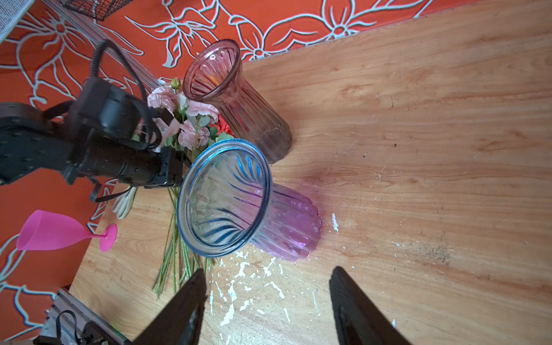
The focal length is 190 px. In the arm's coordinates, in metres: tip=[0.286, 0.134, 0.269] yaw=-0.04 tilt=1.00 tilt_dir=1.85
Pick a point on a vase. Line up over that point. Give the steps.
Vase: at (234, 209)
Spot straight below the gripper: (340, 270)
Gap right in the picture ≈ -0.079 m
Gap up in the picture ≈ 0.059 m
Picture right, in the arm's axes = (cos(yaw), sin(yaw)) = (cos(-0.04), sin(-0.04)) = (0.999, -0.040)
Picture up, in the arm's axes = (-sin(yaw), cos(yaw)) = (0.040, 0.999)
Move = gap right · picture right + gap up · picture up = -0.079 · (0.999, -0.040) + 0.059 · (0.040, 0.999) = (-0.077, 0.062) m
Target = tip + move = (0.286, 0.134) + (-0.077, 0.062) = (0.209, 0.196) m
Length of the move = √((-0.077)² + 0.062²) = 0.099 m
Already lined up (within 0.02 m)? 0.099 ≥ 0.02, so no
